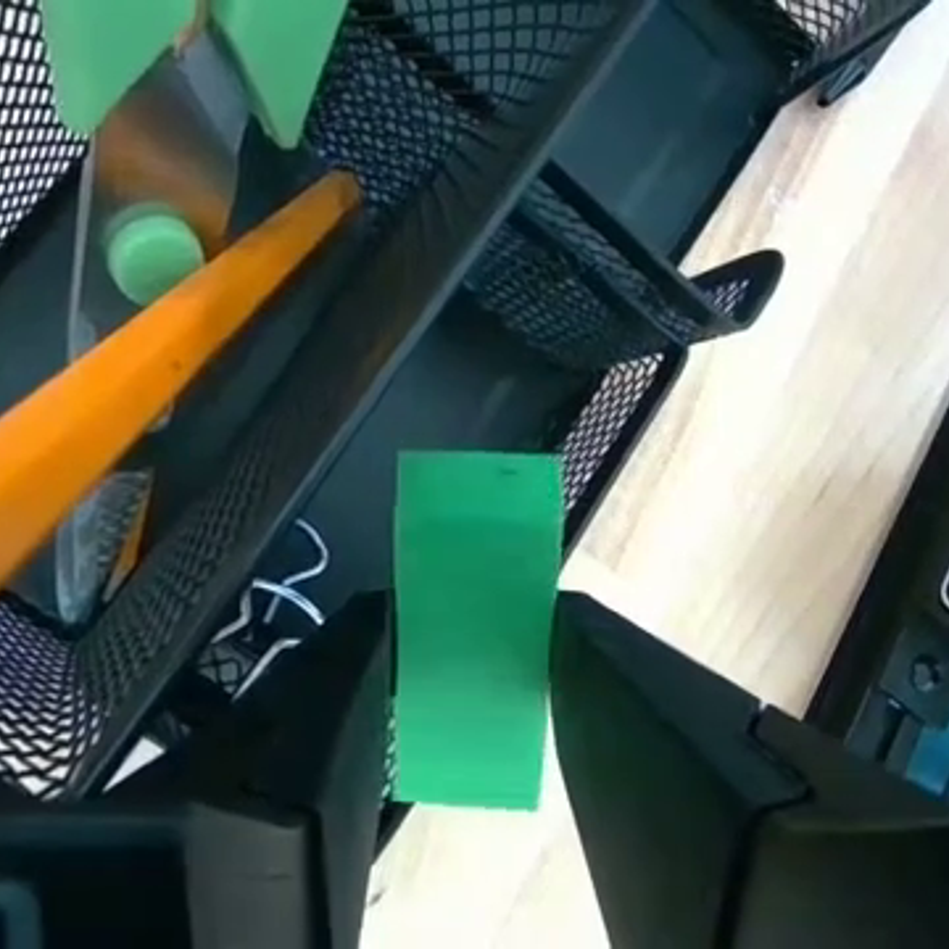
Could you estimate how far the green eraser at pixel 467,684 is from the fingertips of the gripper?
about 0.9 cm
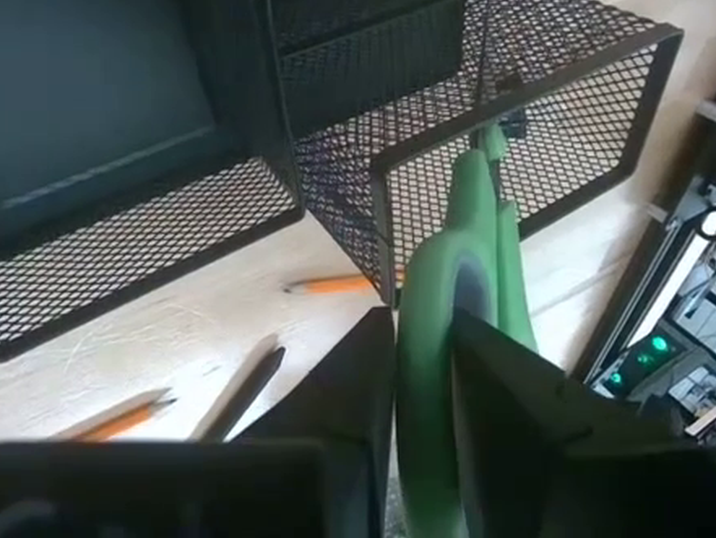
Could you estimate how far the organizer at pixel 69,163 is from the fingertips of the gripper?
about 13.1 cm
